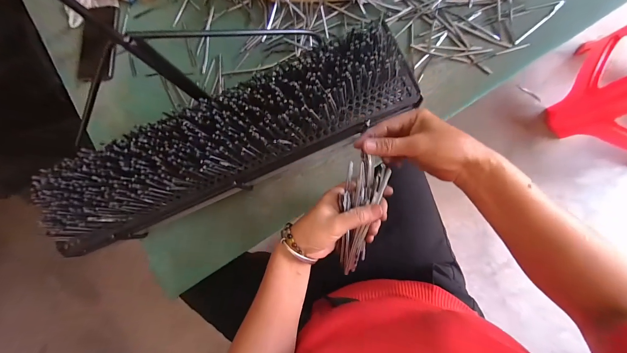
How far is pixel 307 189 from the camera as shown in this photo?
0.458 metres

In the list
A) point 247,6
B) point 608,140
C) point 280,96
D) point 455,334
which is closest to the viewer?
point 455,334

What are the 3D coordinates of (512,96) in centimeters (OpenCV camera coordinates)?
(81.5, -32.7, 107.9)

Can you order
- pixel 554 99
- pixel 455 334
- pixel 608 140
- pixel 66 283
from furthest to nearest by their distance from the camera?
pixel 66 283, pixel 554 99, pixel 608 140, pixel 455 334

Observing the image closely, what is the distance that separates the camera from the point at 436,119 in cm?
28.7

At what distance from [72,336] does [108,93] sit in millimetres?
1465

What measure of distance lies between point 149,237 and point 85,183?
5.76 inches

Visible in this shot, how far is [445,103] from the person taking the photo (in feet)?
1.495

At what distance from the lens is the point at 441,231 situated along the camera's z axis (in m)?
0.484

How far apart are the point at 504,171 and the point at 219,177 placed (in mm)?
361

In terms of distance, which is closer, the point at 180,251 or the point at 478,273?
the point at 180,251

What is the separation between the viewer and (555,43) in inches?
17.33

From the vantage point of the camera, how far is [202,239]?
47.3cm

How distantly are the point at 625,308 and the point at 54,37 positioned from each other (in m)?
1.023

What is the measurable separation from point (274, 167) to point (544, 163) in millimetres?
1175

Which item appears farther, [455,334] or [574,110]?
[574,110]

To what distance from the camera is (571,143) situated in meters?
0.970

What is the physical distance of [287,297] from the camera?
1.060 ft

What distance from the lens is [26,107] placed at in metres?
1.099

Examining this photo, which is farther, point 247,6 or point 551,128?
point 551,128

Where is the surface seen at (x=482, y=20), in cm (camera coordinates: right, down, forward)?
(29.6, -27.4, 46.2)

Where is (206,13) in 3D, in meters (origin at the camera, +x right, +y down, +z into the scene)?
(-0.218, -0.332, 0.538)

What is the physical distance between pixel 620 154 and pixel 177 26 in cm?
137.7
